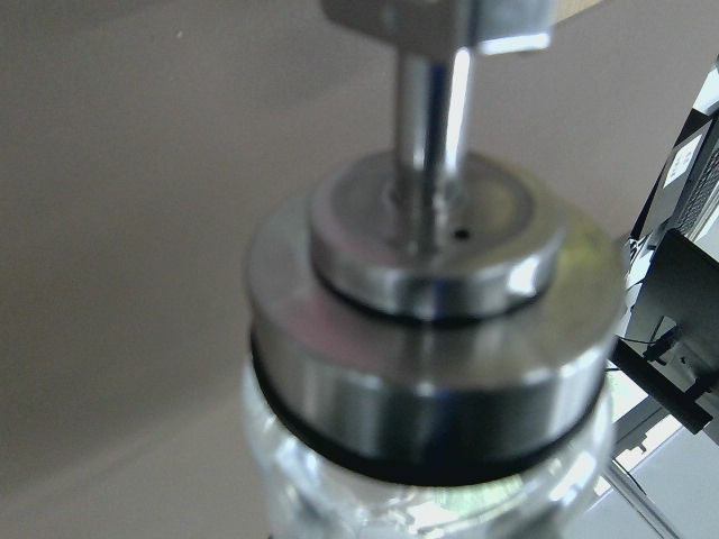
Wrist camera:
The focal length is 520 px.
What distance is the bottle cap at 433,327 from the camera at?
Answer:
0.196 m, roughly.
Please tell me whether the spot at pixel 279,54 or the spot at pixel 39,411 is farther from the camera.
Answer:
The spot at pixel 39,411.
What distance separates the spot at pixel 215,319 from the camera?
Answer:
Somewhere near 0.351 m.
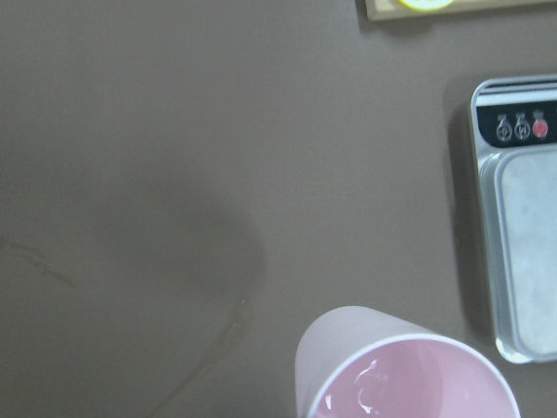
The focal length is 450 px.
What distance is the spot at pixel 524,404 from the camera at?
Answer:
0.353 m, roughly.
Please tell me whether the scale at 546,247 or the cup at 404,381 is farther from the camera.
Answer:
The scale.
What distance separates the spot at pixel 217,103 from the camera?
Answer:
Somewhere near 0.326 m.
